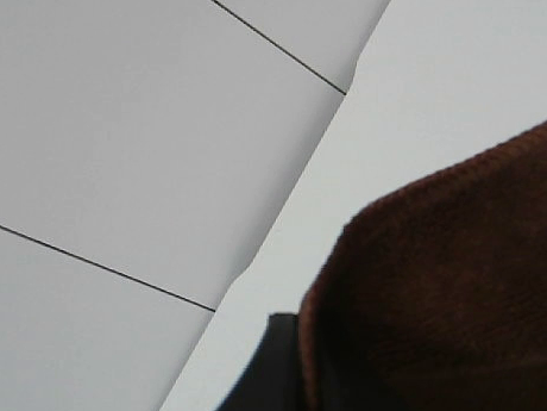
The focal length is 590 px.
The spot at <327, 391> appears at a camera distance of 3.4in.
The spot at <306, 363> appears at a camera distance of 3.9in.
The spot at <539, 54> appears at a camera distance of 23.2in.
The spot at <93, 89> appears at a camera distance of 28.6in.
